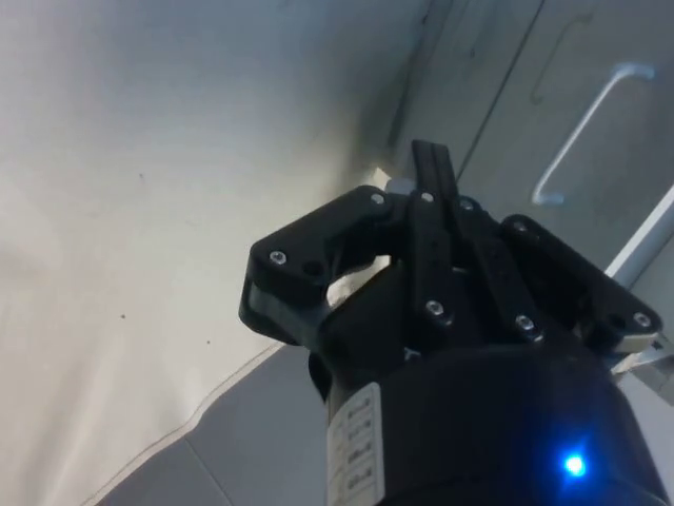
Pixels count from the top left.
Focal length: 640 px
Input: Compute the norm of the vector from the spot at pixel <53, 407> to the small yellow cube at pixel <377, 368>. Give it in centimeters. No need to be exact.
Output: No small yellow cube visible.
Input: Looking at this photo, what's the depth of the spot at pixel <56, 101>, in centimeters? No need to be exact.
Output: 39 centimeters.
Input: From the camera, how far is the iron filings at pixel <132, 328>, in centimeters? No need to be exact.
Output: No iron filings in this image.
